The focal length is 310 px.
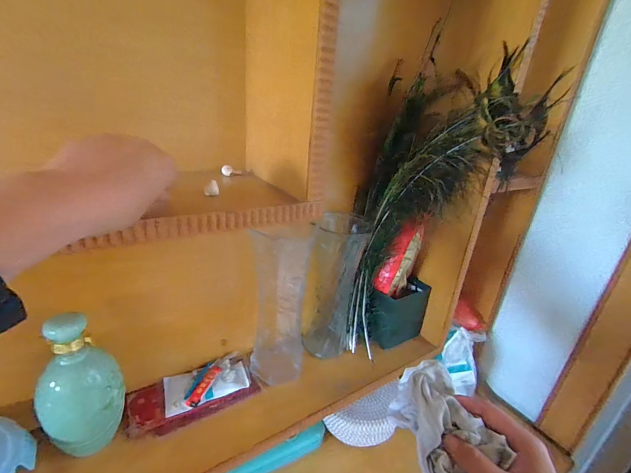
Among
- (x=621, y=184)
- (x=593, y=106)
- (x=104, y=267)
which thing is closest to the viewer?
(x=104, y=267)

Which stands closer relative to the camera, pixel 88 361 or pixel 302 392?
pixel 88 361

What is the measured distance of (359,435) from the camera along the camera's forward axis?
2.110 feet

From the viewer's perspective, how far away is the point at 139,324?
542 millimetres

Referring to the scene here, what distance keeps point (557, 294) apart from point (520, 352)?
21.7cm

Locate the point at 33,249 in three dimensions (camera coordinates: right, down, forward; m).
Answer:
(-0.148, 0.007, 0.165)

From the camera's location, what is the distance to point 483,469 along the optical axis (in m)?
0.27

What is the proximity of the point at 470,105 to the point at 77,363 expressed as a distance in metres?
0.71

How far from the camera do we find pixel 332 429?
0.66m

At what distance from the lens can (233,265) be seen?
610 millimetres

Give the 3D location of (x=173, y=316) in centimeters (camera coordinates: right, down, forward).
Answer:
(-25.9, 14.6, 57.3)

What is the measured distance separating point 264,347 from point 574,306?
72.4cm

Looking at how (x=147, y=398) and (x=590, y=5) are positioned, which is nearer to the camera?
(x=147, y=398)

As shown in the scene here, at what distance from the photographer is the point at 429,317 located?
690mm

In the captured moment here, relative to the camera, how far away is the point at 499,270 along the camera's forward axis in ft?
2.53

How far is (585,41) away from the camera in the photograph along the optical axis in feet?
1.89

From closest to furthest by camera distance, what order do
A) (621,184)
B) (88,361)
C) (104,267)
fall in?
(88,361) → (104,267) → (621,184)

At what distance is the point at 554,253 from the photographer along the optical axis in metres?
0.80

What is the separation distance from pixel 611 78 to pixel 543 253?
432mm

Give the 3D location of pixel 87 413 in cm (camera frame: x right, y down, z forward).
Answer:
(-30.3, 23.5, 41.7)

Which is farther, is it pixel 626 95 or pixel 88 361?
pixel 626 95

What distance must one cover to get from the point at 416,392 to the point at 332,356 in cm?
33.4

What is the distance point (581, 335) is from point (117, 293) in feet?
3.13
